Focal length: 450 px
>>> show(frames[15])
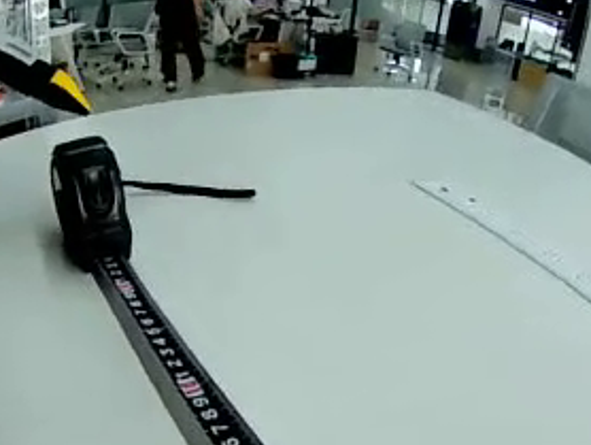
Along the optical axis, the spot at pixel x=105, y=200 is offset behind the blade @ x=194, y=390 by 8.7cm.
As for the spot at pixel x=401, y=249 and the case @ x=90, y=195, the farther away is the spot at pixel x=401, y=249.
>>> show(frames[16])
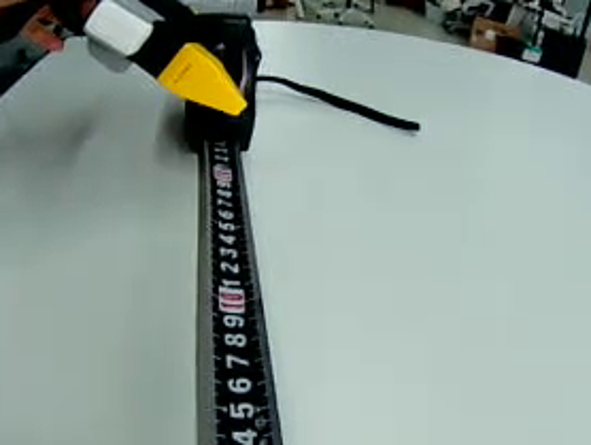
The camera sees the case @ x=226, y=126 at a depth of 28.1cm.
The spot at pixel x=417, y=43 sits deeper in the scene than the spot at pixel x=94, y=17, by 45.1cm.
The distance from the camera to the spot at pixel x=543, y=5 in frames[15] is 500.5cm.
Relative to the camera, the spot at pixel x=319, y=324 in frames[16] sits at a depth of 18.8cm.
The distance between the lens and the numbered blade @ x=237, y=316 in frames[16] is 17.3cm.
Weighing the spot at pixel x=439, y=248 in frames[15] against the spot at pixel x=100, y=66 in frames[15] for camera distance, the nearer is the spot at pixel x=439, y=248 in frames[15].
